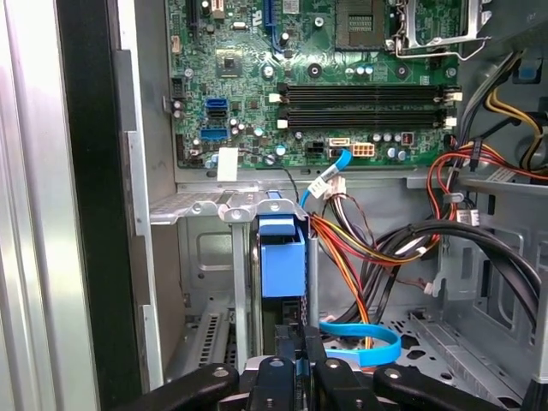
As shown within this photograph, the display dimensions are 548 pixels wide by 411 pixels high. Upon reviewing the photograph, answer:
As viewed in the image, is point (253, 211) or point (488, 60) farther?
point (488, 60)

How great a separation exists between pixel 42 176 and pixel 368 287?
0.746ft

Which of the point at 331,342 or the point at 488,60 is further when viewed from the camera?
the point at 488,60

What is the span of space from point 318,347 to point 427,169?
244mm

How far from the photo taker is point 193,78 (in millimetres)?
284

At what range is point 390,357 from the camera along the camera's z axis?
0.17 metres

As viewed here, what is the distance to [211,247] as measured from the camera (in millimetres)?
321

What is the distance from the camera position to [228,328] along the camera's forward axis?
0.29 m

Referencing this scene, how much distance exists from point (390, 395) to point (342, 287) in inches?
9.26

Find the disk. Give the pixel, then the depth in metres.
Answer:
[282, 261], 0.166 metres

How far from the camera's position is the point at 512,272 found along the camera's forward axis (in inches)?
8.58

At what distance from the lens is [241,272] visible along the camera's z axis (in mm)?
167

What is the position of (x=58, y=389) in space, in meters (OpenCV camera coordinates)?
(-0.097, 0.081, 0.152)

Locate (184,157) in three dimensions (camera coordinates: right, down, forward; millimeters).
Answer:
(-78, -46, 293)

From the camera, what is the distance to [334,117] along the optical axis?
29.0 cm

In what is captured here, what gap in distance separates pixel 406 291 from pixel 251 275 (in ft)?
0.74

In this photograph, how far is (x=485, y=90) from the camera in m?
0.28
